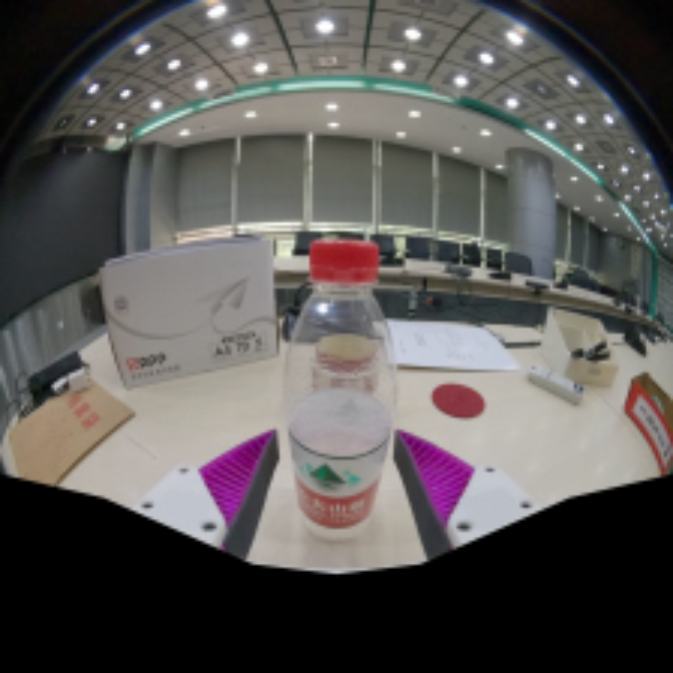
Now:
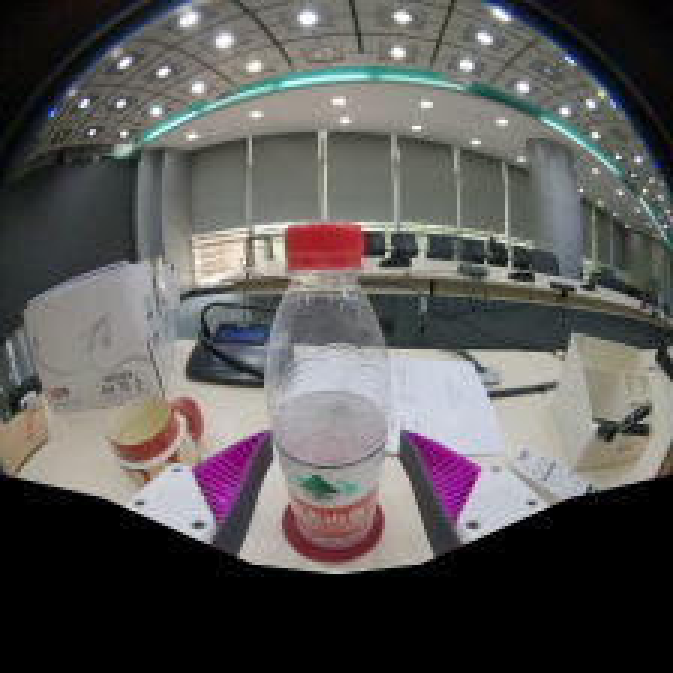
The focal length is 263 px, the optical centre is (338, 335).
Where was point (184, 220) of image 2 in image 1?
[170, 217]
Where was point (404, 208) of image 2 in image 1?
[384, 211]
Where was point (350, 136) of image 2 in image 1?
[335, 140]
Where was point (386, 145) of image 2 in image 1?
[368, 149]
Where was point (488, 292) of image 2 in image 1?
[472, 289]
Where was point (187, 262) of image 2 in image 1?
hidden
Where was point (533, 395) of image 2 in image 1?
[526, 348]
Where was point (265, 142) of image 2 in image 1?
[253, 142]
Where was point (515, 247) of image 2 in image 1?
[488, 249]
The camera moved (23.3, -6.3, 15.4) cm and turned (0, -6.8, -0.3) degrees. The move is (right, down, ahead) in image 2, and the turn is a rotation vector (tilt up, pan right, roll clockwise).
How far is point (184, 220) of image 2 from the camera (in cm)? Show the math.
Match in image 1: (170, 217)
Lens distortion: too large to triangulate
Depth ≈ 405.6 cm
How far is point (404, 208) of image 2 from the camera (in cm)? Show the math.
Match in image 1: (384, 211)
Lens distortion: too large to triangulate
Depth ≈ 453.9 cm
